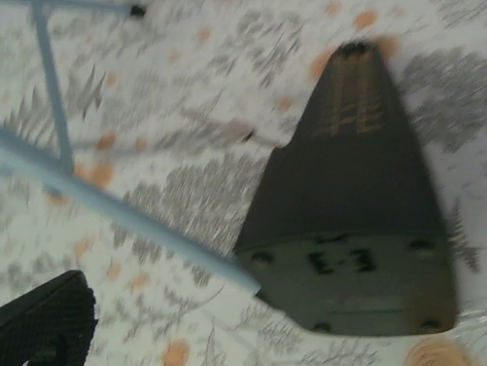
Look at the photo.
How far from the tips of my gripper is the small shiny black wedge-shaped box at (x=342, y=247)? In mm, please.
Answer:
~76mm.
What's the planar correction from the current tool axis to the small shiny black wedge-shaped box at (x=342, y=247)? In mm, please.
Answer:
16mm right, 38mm down.
